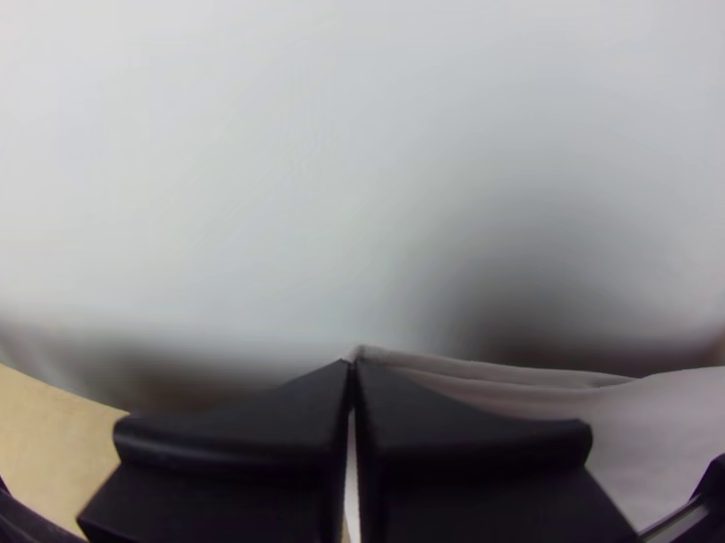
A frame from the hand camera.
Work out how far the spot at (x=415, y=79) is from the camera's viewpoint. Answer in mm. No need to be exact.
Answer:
169
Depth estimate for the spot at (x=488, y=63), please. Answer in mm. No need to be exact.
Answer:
162
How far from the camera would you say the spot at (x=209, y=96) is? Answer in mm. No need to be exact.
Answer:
171
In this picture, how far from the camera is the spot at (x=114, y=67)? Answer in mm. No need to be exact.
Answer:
152
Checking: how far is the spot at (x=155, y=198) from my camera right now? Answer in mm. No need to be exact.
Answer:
205
